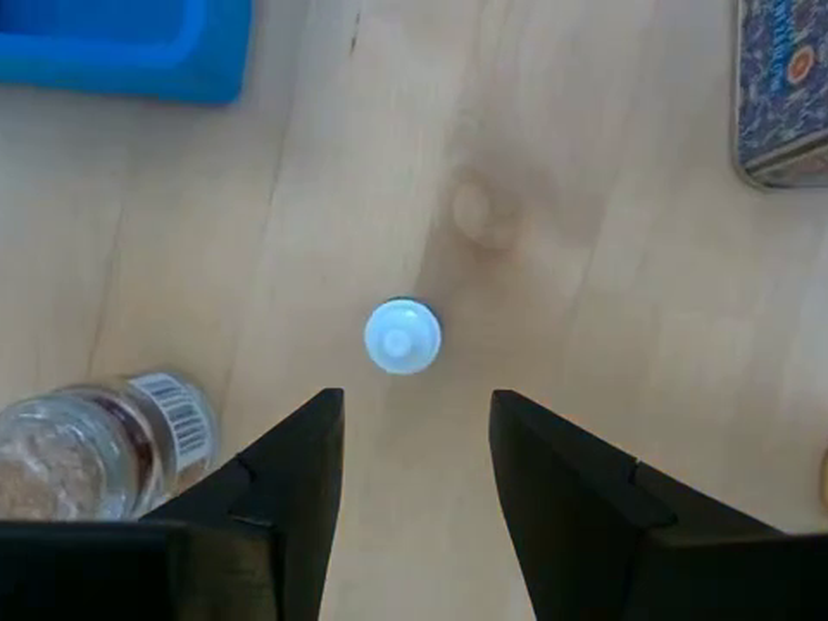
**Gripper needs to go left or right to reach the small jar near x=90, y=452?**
left

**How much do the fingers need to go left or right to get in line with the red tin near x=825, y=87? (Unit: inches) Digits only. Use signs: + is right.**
+3

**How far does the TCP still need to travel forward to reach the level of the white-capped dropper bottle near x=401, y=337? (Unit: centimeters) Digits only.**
2

